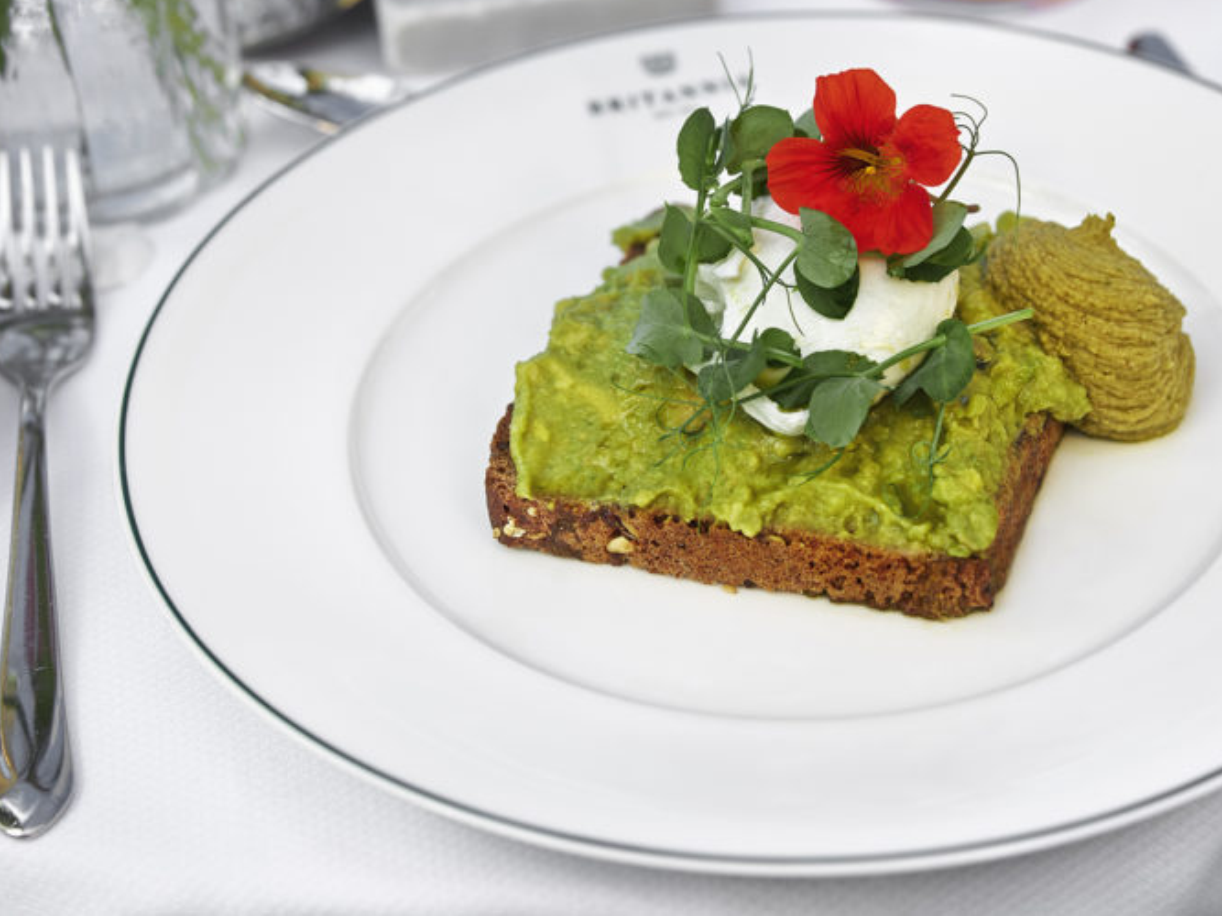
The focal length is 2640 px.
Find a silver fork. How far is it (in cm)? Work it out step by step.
Position in the image: (37, 367)
Endpoints: (26, 834), (48, 147)
Apparent size = sqrt((48 - 26)**2 + (834 - 147)**2) = 687 px
Physical size ~ 14.6 cm
Depth = focal length * physical size / apparent size = 2640 * 14.6 / 687 = 56.1 cm
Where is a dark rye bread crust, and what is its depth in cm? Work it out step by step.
Position in the image: (775, 552)
Endpoints: (495, 530), (1012, 552)
Apparent size = sqrt((1012 - 495)**2 + (552 - 530)**2) = 517 px
Physical size ~ 10.2 cm
Depth = focal length * physical size / apparent size = 2640 * 10.2 / 517 = 52.1 cm
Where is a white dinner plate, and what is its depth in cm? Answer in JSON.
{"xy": [796, 689], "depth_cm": 49.7}
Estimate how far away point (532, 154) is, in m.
0.638
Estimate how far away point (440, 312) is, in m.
0.597
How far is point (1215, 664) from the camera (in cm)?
48.1
